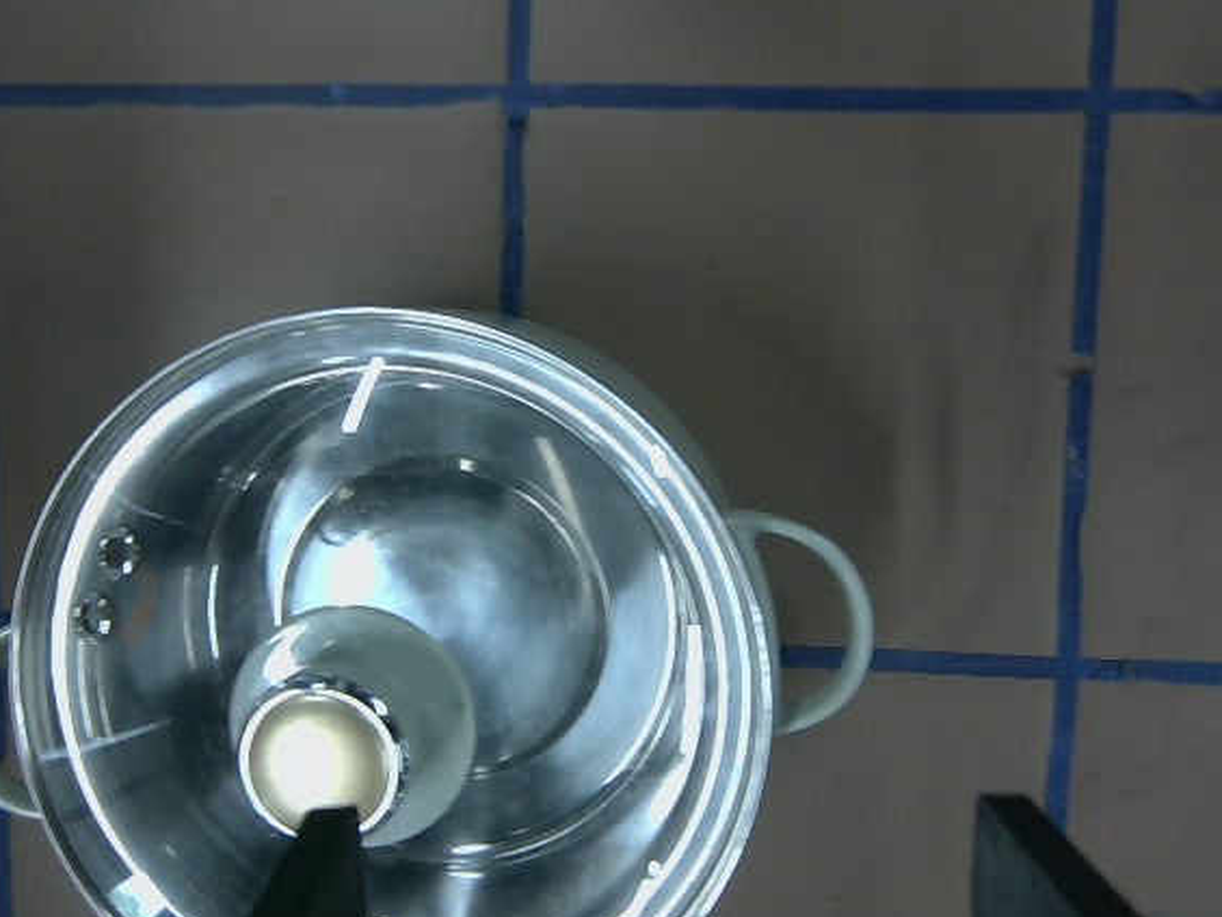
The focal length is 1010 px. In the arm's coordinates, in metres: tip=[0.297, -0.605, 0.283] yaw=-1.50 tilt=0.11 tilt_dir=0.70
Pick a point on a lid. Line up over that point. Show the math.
Lid: at (431, 472)
Spot straight below the gripper: (659, 595)
Error right in the image ≈ -0.090 m
Error up in the image ≈ 0.049 m
Image right, in the arm's axes = (cos(yaw), sin(yaw)) = (cos(-1.50), sin(-1.50)) = (0.071, -0.997)
Image up, in the arm's axes = (-sin(yaw), cos(yaw)) = (0.997, 0.071)
Move = error right × image right + error up × image up = -0.090 × (0.071, -0.997) + 0.049 × (0.997, 0.071) = (0.042, 0.093) m
Goal = tip + move = (0.297, -0.605) + (0.042, 0.093) = (0.339, -0.512) m
Length of the move = √(0.042² + 0.093²) = 0.102 m
Lined up already (within 0.02 m)? 0.102 ≥ 0.02, so no
